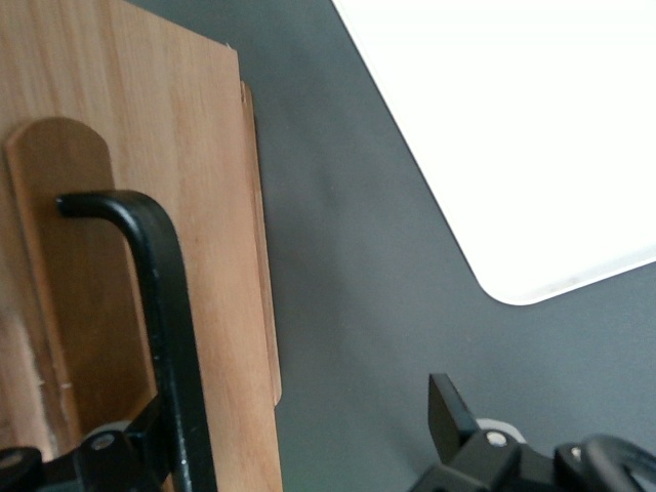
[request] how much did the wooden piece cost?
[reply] i can't tell the price from a photo.
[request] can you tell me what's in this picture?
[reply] it's a close-up of a light wooden piece with a curved black handle on the left, a bright white panel with a rounded corner at the top right, a grey surface behind, and black gripper parts along the bottom.
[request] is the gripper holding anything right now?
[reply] it doesn't look like it's gripping anything, though its left side is so close to the handle that i can't tell if they're touching.
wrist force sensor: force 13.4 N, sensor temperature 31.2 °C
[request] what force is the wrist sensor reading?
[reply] 13.4 N
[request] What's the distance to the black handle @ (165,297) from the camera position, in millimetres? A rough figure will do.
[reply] 111
